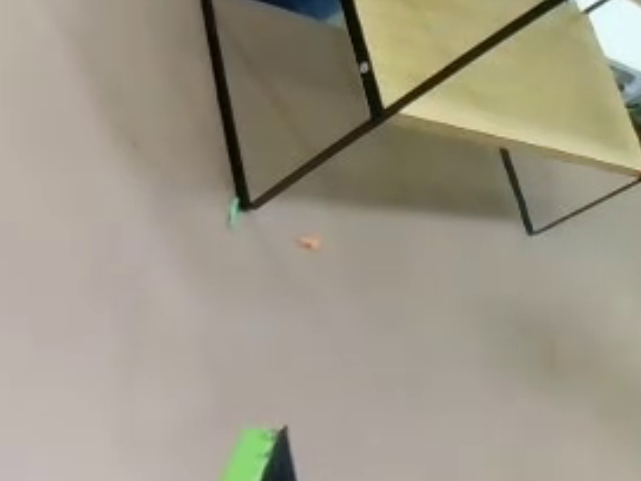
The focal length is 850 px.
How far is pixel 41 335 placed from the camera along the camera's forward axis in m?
0.510

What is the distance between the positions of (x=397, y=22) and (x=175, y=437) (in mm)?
329

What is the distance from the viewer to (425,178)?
840mm

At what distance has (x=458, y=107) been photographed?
0.617m

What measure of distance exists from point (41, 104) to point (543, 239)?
59.3 cm

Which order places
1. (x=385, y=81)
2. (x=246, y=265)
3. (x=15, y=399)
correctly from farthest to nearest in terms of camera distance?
(x=246, y=265) > (x=385, y=81) > (x=15, y=399)

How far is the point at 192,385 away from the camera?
1.868ft

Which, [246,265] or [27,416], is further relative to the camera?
[246,265]

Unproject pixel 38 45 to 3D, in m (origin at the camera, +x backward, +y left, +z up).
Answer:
(-0.586, 0.207, 0.135)

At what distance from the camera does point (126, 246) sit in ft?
1.899

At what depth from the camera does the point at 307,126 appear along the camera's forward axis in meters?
0.751

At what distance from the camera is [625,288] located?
103.7 cm

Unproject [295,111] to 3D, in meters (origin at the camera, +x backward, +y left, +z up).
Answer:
(-0.750, 0.023, 0.112)

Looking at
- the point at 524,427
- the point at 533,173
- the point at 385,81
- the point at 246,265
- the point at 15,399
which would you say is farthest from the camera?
the point at 533,173

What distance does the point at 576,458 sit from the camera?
82.3cm

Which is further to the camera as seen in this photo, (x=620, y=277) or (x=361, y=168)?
(x=620, y=277)

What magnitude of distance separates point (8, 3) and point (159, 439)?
1.054ft

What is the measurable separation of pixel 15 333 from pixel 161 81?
0.245 metres

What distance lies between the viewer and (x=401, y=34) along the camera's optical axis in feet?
1.985

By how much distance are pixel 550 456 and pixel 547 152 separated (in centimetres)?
30.5

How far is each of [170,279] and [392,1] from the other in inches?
10.18

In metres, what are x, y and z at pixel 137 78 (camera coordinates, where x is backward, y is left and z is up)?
(-0.640, 0.142, 0.121)

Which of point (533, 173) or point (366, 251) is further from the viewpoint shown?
point (533, 173)
